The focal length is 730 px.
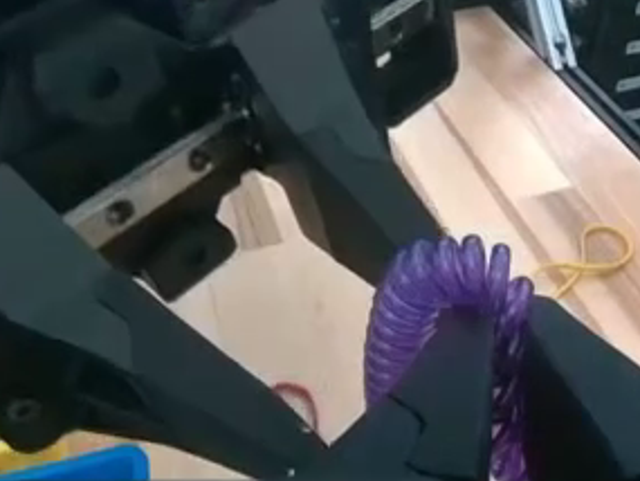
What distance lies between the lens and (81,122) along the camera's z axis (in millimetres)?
153

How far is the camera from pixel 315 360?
354mm

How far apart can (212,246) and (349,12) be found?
66 millimetres

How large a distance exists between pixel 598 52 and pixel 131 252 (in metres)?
0.593

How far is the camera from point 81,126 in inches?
6.06

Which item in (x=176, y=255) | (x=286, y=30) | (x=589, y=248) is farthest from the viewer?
(x=589, y=248)

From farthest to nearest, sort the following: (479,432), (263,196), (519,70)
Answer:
(519,70)
(263,196)
(479,432)

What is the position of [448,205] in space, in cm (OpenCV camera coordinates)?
(7.6, -2.0, 42.3)

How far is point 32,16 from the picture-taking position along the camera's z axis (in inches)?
5.73

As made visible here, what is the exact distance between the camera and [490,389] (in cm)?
7.6

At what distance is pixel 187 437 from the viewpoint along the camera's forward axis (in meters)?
0.122

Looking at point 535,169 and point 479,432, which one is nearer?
point 479,432

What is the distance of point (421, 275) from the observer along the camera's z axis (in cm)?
10.7

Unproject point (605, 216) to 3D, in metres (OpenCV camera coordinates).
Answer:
(0.167, -0.013, 0.406)

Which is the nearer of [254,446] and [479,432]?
[479,432]

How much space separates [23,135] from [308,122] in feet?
0.183

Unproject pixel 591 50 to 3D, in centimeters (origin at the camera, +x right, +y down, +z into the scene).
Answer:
(25.5, -17.9, 64.7)

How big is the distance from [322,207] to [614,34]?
1.945ft

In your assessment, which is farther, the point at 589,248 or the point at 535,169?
the point at 535,169

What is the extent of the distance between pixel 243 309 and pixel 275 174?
0.219 m

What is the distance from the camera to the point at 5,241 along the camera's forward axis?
126 mm

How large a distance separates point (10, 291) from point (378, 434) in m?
0.079

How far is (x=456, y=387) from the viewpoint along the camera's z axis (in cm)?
7.5
